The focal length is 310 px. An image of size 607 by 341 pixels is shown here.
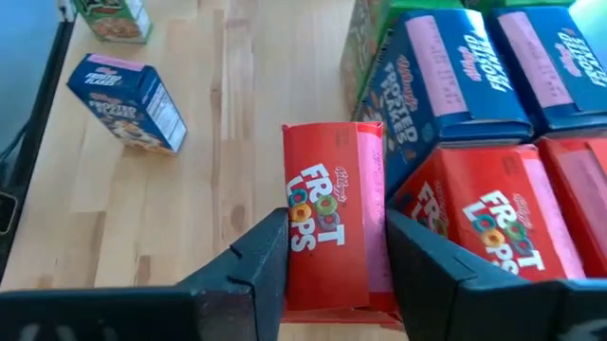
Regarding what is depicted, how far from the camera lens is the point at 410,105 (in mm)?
144

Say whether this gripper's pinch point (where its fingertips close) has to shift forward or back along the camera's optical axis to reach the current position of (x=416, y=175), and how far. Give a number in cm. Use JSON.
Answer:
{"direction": "forward", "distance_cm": 3.0}

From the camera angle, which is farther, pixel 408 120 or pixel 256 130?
pixel 256 130

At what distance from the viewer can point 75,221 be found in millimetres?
358

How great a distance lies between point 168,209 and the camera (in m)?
0.371

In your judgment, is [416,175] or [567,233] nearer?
[567,233]

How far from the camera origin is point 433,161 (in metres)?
0.126

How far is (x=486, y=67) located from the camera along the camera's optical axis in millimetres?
135

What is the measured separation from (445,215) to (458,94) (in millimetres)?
51

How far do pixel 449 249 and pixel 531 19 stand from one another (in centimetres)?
14.5

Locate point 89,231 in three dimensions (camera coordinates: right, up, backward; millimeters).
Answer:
(-255, -70, -354)

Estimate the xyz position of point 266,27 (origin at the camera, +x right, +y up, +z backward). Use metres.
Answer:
(-0.043, 0.142, -0.304)

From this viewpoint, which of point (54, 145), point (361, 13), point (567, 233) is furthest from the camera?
point (54, 145)

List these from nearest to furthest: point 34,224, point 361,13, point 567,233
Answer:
1. point 567,233
2. point 361,13
3. point 34,224

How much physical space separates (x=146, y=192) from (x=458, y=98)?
0.368 meters

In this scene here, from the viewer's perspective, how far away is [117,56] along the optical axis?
1.505ft

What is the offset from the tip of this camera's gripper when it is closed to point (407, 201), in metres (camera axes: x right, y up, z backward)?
(0.037, 0.004, -0.039)

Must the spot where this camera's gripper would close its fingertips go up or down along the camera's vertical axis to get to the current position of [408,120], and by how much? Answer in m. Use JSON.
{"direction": "up", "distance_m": 0.043}

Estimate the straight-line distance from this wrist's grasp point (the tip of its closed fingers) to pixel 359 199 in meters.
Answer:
0.017

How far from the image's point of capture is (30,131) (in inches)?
15.67

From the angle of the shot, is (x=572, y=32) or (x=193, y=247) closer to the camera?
(x=572, y=32)

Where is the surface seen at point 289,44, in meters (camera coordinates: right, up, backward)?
(-0.019, 0.123, -0.297)

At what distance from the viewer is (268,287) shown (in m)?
0.071

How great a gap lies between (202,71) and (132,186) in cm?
19.5

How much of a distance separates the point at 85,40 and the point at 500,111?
1.870ft

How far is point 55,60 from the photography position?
44.7 centimetres

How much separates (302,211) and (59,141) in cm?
44.4
